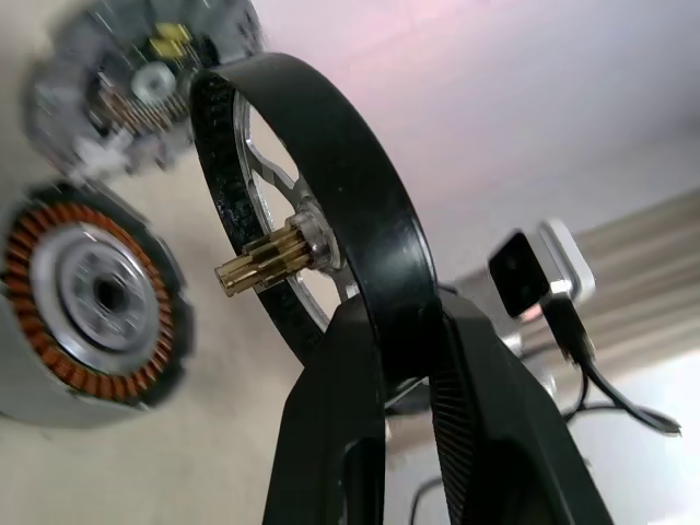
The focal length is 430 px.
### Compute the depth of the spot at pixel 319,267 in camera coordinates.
It's 0.122 m away.

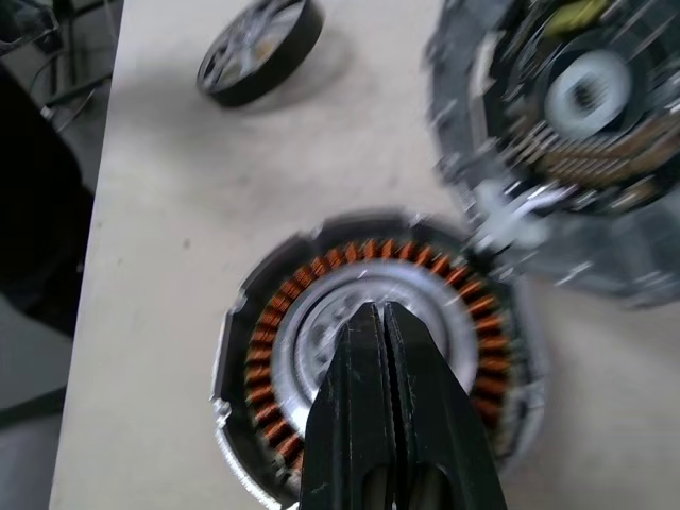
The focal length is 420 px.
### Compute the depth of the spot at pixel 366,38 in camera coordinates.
It's 0.261 m away.

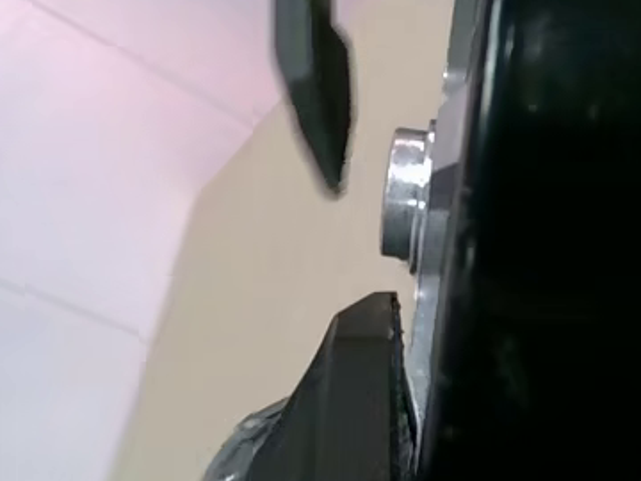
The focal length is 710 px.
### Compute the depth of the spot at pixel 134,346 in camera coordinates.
It's 0.750 m away.

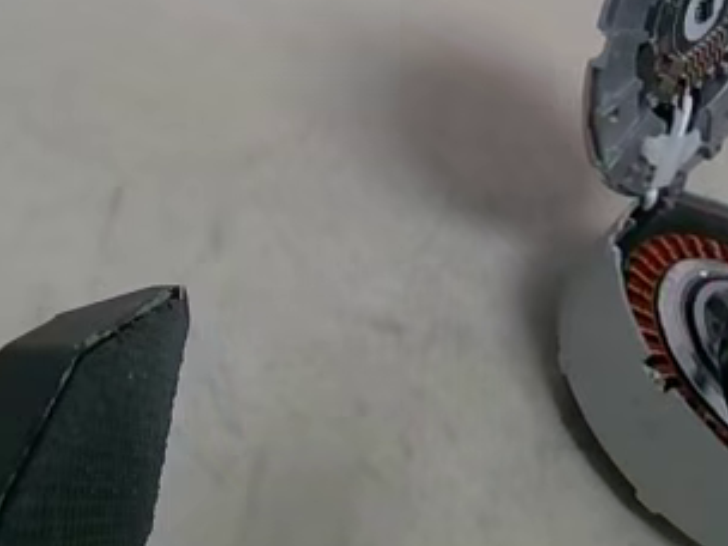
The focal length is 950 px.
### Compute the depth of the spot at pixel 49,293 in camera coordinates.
It's 0.168 m away.

